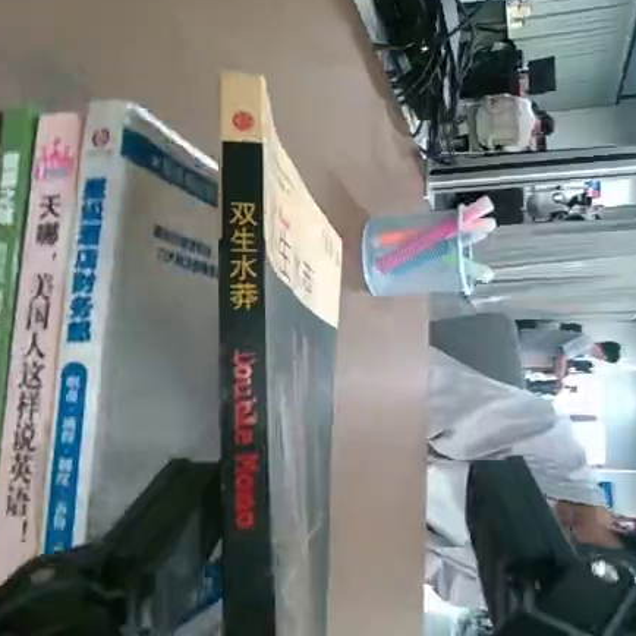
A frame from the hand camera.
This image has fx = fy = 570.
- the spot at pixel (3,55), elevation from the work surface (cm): 0.0
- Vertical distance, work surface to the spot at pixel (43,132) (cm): 1.7
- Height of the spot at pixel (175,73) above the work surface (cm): 0.0
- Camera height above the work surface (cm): 16.4
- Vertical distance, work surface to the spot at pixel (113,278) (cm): 4.5
